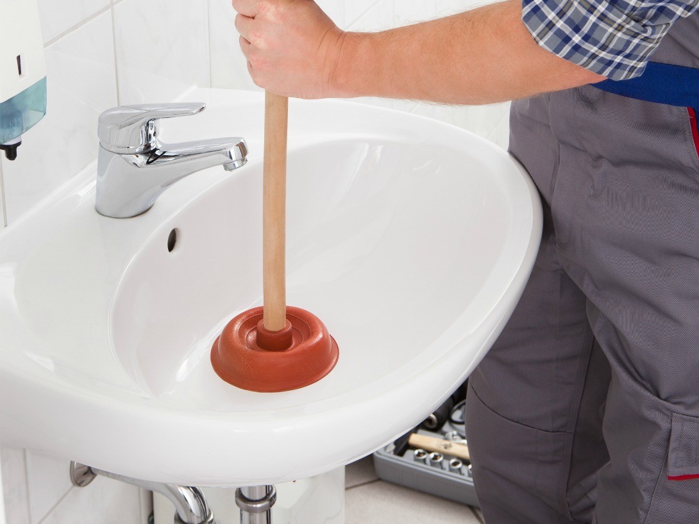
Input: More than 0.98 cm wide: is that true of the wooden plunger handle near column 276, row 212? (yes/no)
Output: yes
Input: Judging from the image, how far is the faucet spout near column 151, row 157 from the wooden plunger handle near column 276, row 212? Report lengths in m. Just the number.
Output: 0.133
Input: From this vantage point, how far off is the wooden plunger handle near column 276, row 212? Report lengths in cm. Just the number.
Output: 119.8
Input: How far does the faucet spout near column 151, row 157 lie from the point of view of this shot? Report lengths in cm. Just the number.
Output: 121.3
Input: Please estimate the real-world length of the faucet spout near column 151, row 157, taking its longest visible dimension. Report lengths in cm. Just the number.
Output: 14.3
